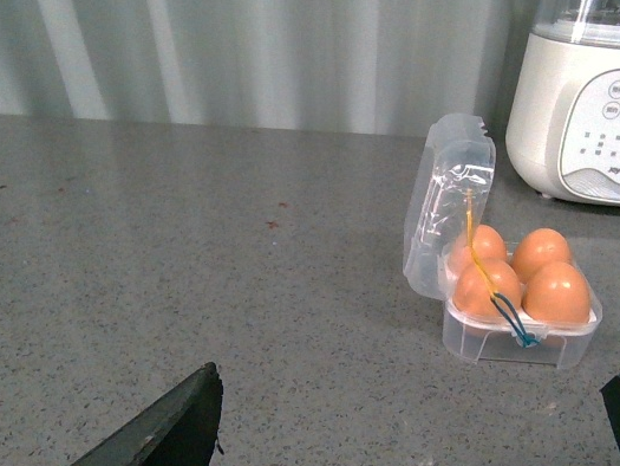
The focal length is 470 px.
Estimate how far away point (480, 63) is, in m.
0.693
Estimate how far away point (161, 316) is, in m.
0.334
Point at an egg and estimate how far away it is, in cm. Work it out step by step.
Pixel: (556, 292)
Endpoints: (524, 292), (588, 292)
Size in the image = 588 - 524 = 64 px
Real size ≈ 3.8 cm
Distance from the camera = focal length * real size / size in the image = 470 * 3.8 / 64 = 27.9 cm
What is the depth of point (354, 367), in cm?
29.9
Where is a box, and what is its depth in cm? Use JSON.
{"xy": [457, 167], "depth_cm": 25.1}
